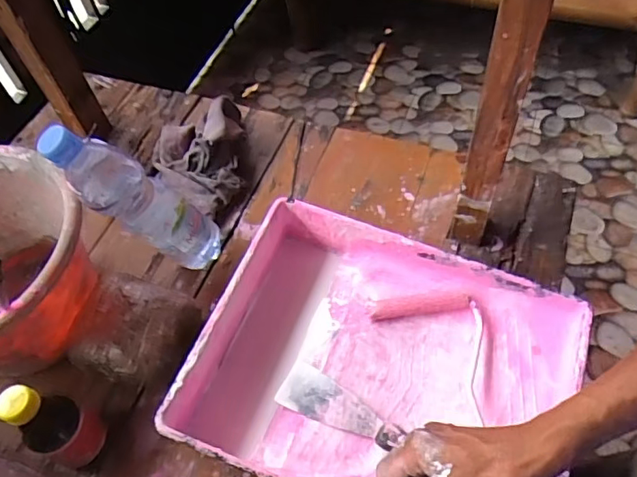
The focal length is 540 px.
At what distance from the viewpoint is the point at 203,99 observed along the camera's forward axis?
839mm

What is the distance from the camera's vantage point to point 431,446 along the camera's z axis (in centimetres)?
36.1

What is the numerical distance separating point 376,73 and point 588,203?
2.765 feet

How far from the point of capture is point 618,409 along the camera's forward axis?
0.332m

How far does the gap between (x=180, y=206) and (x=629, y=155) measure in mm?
1549

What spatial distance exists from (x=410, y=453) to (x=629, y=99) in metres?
1.786

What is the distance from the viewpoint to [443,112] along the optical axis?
1.807 metres

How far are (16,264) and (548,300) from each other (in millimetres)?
637

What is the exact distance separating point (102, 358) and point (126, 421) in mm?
83

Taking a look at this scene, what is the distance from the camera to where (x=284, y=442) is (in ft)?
1.731

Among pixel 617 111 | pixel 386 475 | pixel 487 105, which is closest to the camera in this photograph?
pixel 386 475

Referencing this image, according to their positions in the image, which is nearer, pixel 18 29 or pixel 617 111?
pixel 18 29

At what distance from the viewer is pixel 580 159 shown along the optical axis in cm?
169.3

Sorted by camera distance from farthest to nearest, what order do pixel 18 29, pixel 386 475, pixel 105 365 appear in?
pixel 18 29 → pixel 105 365 → pixel 386 475

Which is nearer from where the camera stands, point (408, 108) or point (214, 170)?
point (214, 170)

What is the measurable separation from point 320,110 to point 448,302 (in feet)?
4.669

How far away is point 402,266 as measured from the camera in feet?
2.005

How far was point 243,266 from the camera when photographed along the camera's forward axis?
574 millimetres

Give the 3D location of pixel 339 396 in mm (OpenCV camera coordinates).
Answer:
(21, 160, 545)

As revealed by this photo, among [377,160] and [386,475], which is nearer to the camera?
[386,475]

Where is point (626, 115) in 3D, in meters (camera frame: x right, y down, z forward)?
(1.000, -0.400, 1.751)

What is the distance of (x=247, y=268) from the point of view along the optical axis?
1.905ft

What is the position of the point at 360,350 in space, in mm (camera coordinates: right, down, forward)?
(44, 118, 568)
